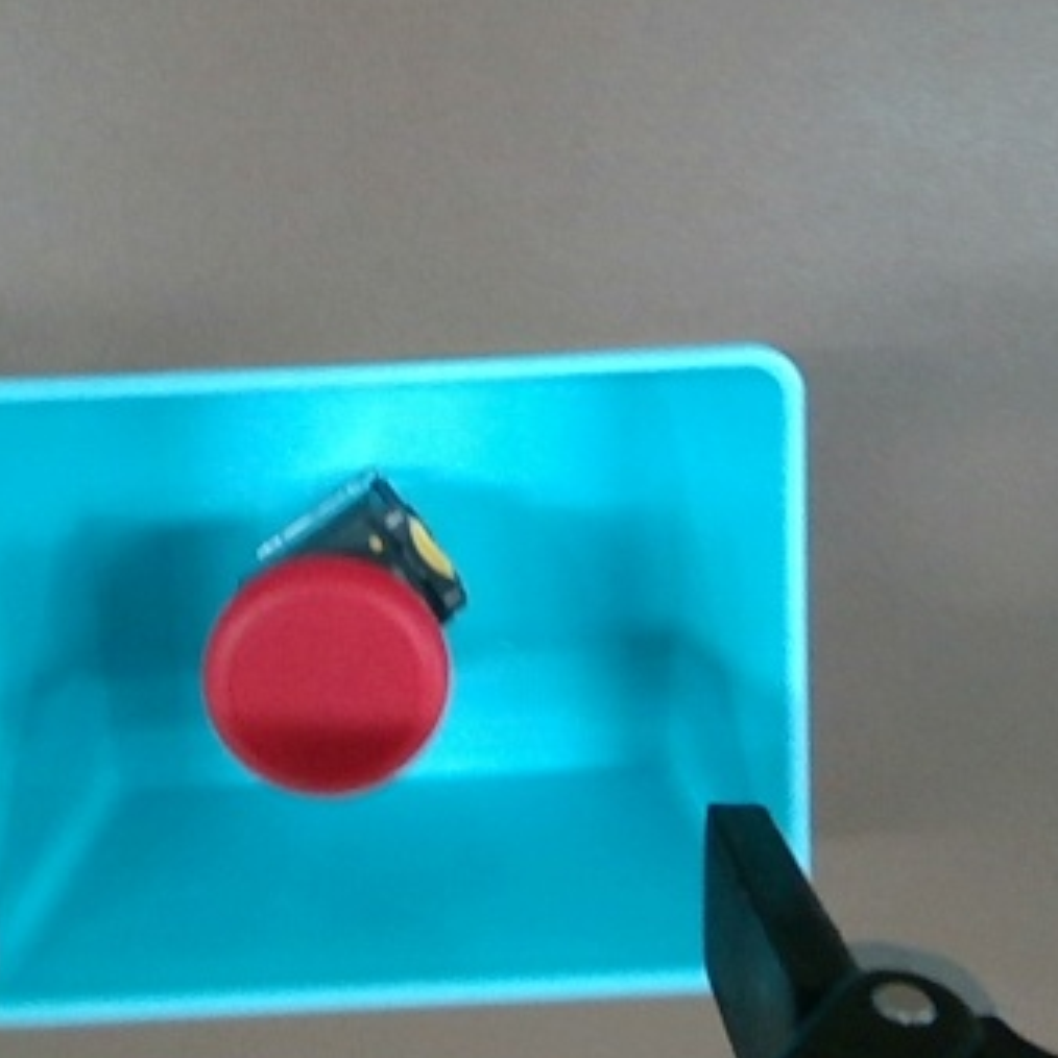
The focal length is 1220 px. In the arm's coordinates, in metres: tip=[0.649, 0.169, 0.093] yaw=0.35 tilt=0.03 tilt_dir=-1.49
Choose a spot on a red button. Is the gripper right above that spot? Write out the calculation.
Red button: pixel (327, 662)
Going straight down, the gripper lands at: (365, 756)
Error right in the picture ≈ -0.006 m
Error up in the picture ≈ 0.016 m
Picture right, in the arm's axes = (cos(yaw), sin(yaw)) = (cos(0.35), sin(0.35)) = (0.939, 0.343)
Picture up, in the arm's axes = (-sin(yaw), cos(yaw)) = (-0.343, 0.939)
Move = error right · picture right + error up · picture up = -0.006 · (0.939, 0.343) + 0.016 · (-0.343, 0.939) = (-0.011, 0.013) m
New position = tip + move = (0.649, 0.169) + (-0.011, 0.013) = (0.638, 0.182) m
Length of the move = √((-0.011)² + 0.013²) = 0.017 m
Lined up (within 0.02 m)? 0.017 < 0.02, so yes
